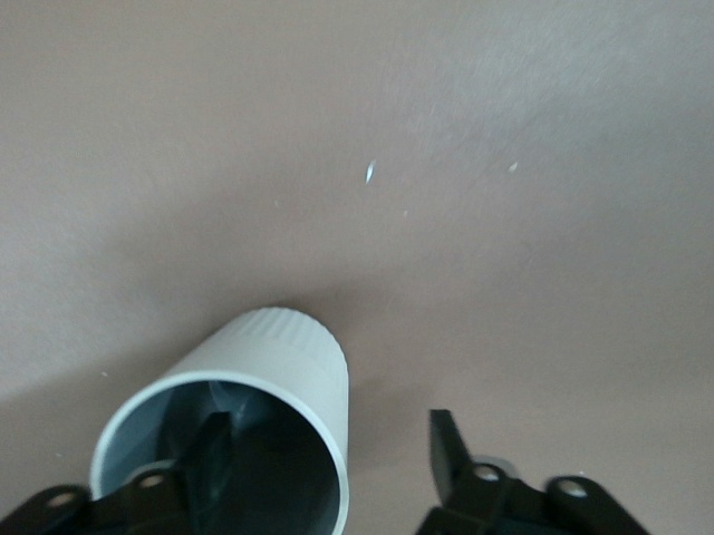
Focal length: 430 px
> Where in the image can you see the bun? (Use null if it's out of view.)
null
